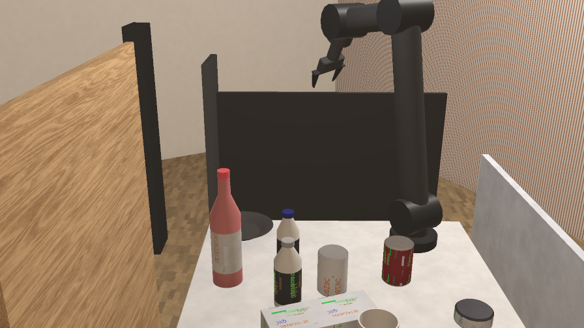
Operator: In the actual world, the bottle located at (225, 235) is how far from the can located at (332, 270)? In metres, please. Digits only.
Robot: 0.27
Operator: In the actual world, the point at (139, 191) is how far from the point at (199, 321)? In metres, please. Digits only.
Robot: 0.52
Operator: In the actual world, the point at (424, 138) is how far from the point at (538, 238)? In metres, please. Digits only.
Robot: 0.39
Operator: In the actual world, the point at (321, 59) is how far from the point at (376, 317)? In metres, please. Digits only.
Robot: 0.89
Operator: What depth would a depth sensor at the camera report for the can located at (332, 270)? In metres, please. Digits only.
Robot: 1.31
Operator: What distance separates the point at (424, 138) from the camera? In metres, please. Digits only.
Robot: 1.51
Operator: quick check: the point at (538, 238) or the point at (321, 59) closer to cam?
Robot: point at (538, 238)
